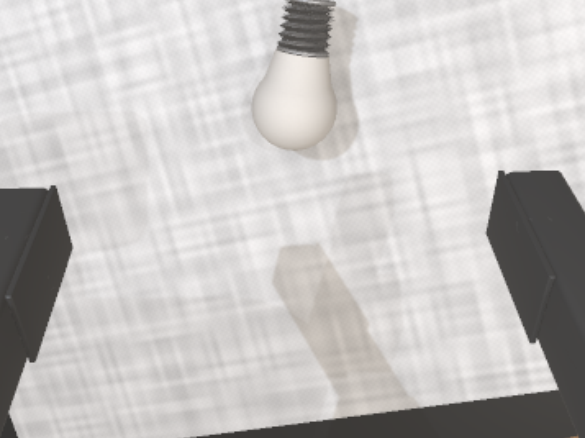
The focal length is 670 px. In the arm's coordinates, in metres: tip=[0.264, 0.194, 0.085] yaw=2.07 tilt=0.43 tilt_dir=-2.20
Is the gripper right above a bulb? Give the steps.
Bulb: at (299, 79)
Where the gripper would land: (323, 130)
Error right in the image ≈ -0.007 m
Error up in the image ≈ 0.016 m
Image right, in the arm's axes = (cos(yaw), sin(yaw)) = (cos(2.07), sin(2.07)) = (-0.479, 0.878)
Image up, in the arm's axes = (-sin(yaw), cos(yaw)) = (-0.878, -0.479)
Move = error right × image right + error up × image up = -0.007 × (-0.479, 0.878) + 0.016 × (-0.878, -0.479) = (-0.011, -0.014) m
Goal = tip + move = (0.264, 0.194) + (-0.011, -0.014) = (0.253, 0.180) m
Length of the move = √((-0.011)² + (-0.014)²) = 0.018 m
Lined up (within 0.02 m)? 0.018 < 0.02, so yes
